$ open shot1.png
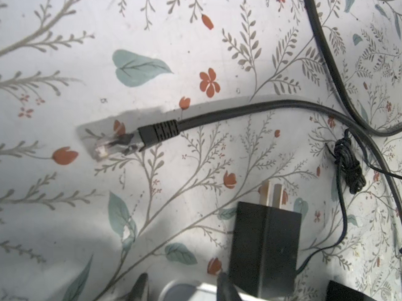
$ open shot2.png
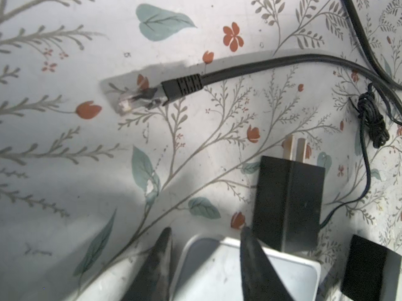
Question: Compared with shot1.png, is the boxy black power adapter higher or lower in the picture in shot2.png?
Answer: Higher

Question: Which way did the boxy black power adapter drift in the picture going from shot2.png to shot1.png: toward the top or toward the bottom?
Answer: Toward the bottom

